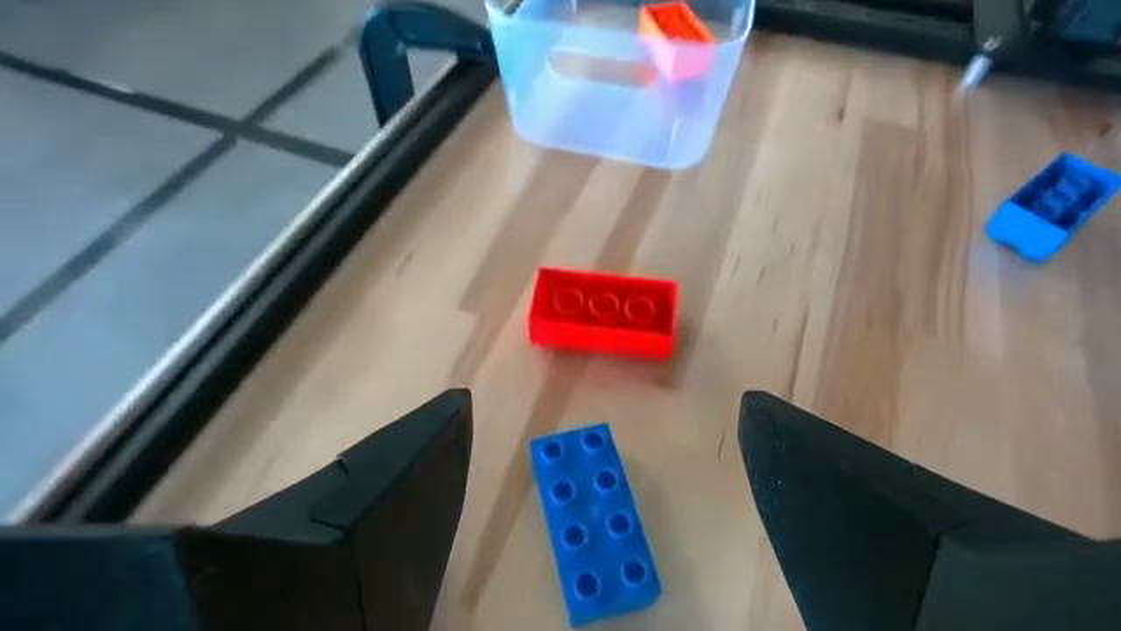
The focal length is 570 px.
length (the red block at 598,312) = 63 millimeters
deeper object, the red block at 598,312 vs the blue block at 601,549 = the red block
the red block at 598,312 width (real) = 35 millimeters
